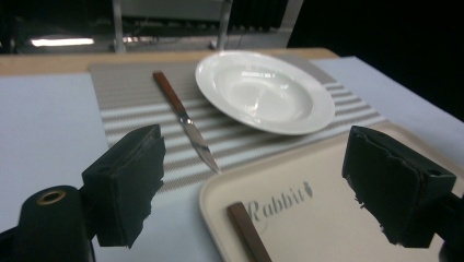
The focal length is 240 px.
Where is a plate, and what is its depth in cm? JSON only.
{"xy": [265, 91], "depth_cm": 39.9}
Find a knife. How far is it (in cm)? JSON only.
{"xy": [186, 119], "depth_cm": 30.7}
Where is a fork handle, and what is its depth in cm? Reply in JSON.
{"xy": [248, 231], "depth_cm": 20.6}
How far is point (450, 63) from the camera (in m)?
0.764
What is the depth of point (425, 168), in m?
0.066
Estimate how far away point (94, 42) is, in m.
1.661
